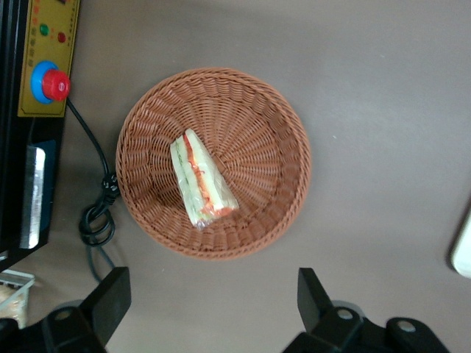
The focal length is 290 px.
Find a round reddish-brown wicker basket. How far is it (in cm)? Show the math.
Pixel: (287, 125)
Endpoints: (115, 163), (310, 163)
Span in the image = 310 − 115 = 195 px
Actual span ≈ 29.1 cm
Distance = focal length × actual span ÷ span in the image = 290 × 29.1 ÷ 195 = 43.3 cm
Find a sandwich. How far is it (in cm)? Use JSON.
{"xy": [200, 183], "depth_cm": 38.4}
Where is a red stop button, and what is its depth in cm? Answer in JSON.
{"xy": [57, 85], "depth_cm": 38.0}
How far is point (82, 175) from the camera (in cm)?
48.8
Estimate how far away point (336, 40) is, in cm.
43.6
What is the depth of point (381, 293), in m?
0.523
